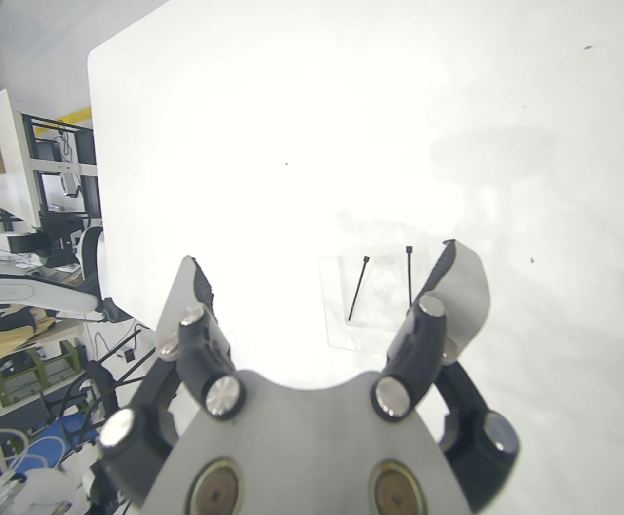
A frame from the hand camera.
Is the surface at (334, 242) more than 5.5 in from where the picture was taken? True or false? True
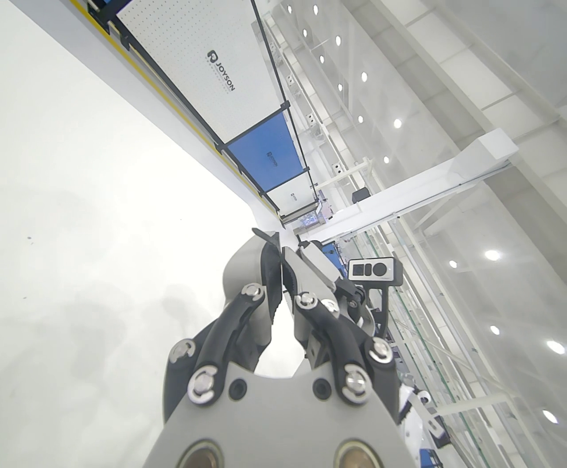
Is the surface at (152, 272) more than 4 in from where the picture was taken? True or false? True
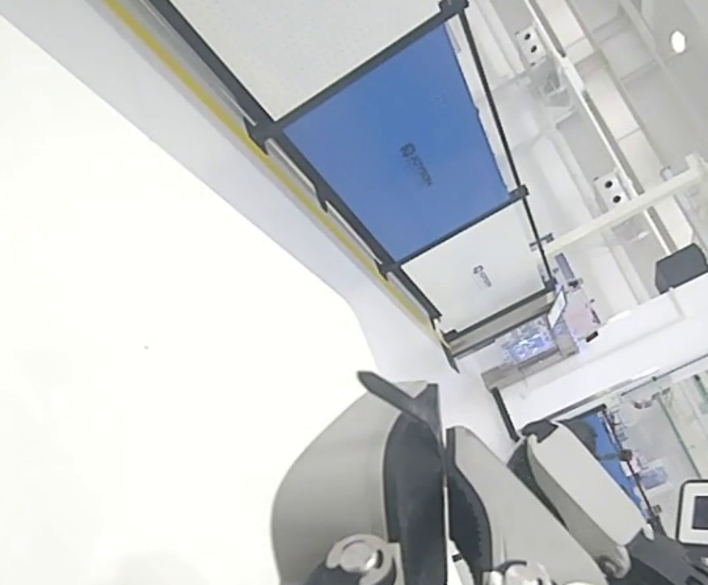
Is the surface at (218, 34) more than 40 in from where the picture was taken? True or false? True
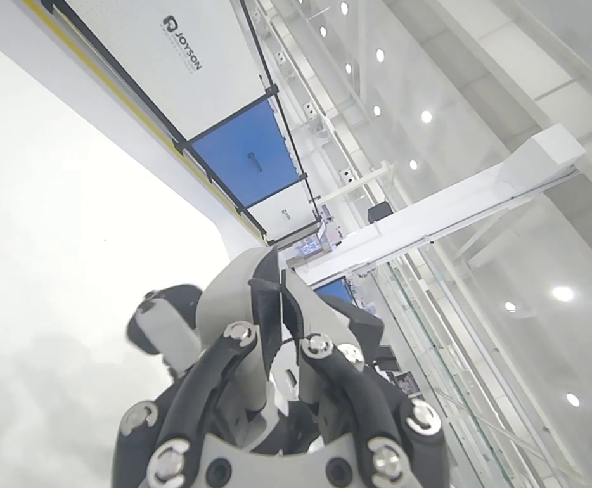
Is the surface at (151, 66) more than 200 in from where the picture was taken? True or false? False
